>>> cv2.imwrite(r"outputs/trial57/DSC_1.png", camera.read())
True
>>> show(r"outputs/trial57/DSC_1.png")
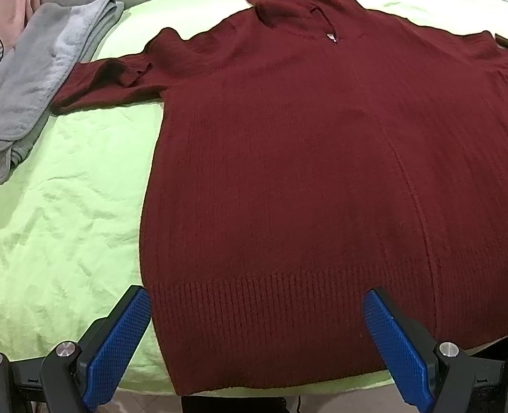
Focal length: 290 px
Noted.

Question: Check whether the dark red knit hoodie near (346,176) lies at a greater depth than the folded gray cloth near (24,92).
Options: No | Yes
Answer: No

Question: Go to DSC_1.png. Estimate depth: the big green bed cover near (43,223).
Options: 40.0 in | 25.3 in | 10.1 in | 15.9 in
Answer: 10.1 in

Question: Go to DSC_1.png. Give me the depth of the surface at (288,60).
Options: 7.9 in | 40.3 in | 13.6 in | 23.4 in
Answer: 13.6 in

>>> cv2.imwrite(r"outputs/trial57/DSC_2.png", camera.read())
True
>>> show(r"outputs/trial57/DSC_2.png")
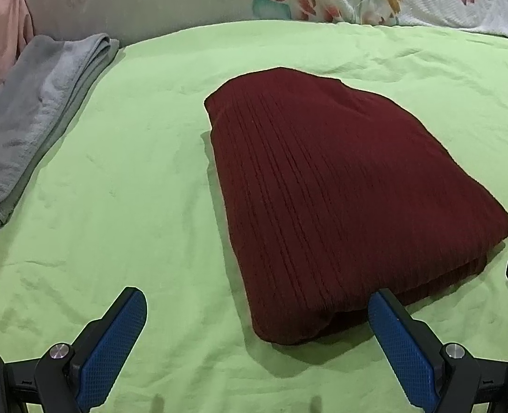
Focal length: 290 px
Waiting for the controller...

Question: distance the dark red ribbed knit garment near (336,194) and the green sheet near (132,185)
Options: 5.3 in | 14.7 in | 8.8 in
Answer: 8.8 in

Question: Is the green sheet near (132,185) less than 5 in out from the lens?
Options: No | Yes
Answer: No

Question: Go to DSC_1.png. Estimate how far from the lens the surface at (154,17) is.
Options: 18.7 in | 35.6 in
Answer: 18.7 in

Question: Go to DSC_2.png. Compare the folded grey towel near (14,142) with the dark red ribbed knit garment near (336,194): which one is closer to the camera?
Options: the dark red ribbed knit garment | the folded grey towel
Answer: the dark red ribbed knit garment

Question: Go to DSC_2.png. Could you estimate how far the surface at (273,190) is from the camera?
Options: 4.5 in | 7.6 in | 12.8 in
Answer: 7.6 in

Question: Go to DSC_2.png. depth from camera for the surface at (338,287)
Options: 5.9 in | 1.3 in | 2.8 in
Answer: 5.9 in

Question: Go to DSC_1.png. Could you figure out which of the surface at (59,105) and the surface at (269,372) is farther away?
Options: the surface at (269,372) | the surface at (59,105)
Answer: the surface at (59,105)

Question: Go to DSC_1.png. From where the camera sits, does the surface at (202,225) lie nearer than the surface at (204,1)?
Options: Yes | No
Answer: Yes

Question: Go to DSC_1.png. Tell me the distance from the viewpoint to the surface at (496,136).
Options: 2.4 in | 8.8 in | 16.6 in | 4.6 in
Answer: 8.8 in

